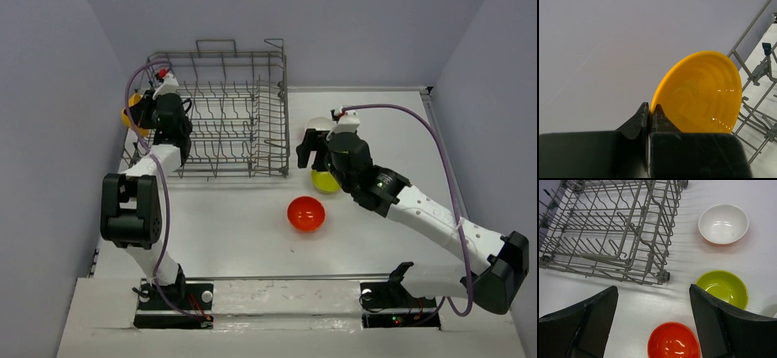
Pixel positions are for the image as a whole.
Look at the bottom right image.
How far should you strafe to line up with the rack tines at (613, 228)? Left 14.3 cm.
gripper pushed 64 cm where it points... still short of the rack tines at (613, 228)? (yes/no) No.
